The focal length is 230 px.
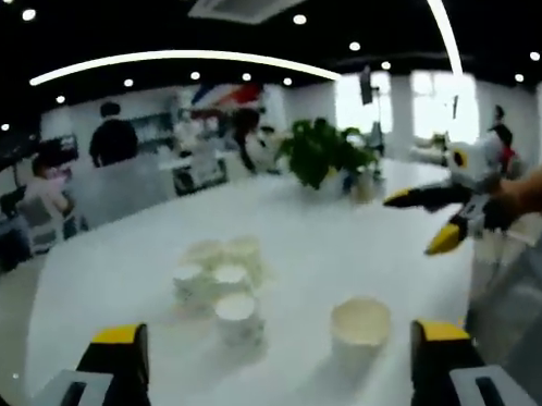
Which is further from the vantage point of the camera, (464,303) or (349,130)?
(349,130)

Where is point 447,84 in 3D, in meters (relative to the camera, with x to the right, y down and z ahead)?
(3.706, -2.660, 3.372)

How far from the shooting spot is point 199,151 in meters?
2.870

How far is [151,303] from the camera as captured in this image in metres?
0.379

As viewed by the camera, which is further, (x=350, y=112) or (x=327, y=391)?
(x=350, y=112)

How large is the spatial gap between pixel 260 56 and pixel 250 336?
15.592 ft

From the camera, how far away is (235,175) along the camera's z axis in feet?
10.578

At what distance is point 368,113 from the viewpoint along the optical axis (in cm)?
488.1

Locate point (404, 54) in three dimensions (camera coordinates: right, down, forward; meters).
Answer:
(2.584, -3.017, 3.333)

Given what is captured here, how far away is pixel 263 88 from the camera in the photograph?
231.76 inches

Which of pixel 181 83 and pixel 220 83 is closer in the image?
pixel 181 83

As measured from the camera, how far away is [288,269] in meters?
0.467

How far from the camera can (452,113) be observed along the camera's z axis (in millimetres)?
2149

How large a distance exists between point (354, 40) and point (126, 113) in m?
4.814

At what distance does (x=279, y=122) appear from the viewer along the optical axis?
622.8cm

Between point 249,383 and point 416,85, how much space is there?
18.812 ft

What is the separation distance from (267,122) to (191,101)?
7.294 ft

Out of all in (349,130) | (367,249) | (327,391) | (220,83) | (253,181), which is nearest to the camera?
(327,391)

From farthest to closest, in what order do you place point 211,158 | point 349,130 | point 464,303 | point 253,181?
1. point 211,158
2. point 253,181
3. point 349,130
4. point 464,303

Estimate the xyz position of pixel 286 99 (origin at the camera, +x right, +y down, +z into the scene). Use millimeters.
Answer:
(453, -3049, 6342)

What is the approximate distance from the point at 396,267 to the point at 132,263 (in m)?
0.647

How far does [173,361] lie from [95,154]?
2.374m

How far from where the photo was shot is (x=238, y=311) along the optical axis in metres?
0.248
